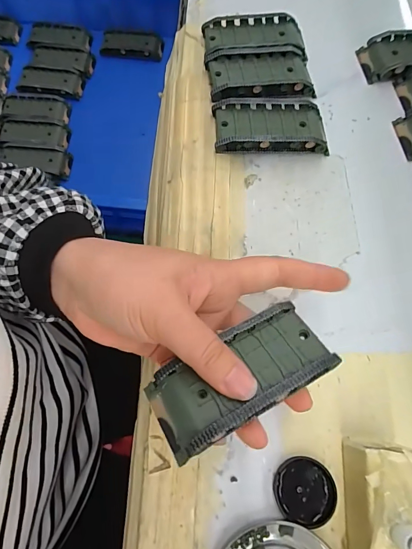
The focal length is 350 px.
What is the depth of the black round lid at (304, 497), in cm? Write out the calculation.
Endpoints: (307, 456), (307, 529)
Real size: about 4.4 cm
Size in the image = 529 - 456 = 73 px
Distance = focal length * real size / size in the image = 350 * 4.4 / 73 = 21.1 cm
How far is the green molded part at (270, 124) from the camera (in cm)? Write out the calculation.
Endpoints: (215, 126), (323, 127)
Real size: about 9.0 cm
Size in the image = sqrt((323 - 215)^2 + (127 - 126)^2) = 108 px
Distance = focal length * real size / size in the image = 350 * 9.0 / 108 = 29.2 cm
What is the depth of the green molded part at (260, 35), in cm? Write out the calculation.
Endpoints: (203, 40), (302, 35)
Real size: about 9.3 cm
Size in the image = sqrt((302 - 203)^2 + (40 - 35)^2) = 99 px
Distance = focal length * real size / size in the image = 350 * 9.3 / 99 = 32.9 cm
